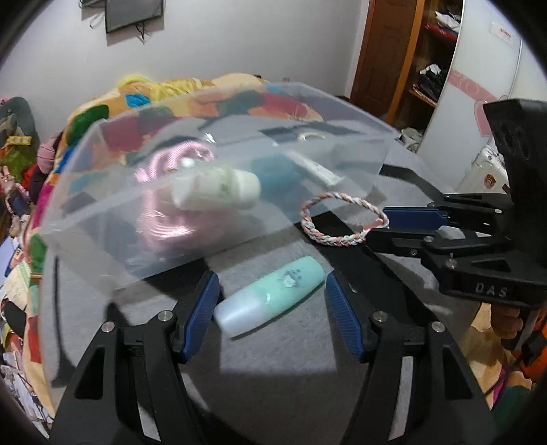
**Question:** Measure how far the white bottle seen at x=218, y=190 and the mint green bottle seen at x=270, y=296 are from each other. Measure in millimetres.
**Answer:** 65

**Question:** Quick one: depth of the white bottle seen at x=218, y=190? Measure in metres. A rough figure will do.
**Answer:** 0.11

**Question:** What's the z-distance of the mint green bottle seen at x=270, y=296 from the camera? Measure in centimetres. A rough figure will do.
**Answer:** 11

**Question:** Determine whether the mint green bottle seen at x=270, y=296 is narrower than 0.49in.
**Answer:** no

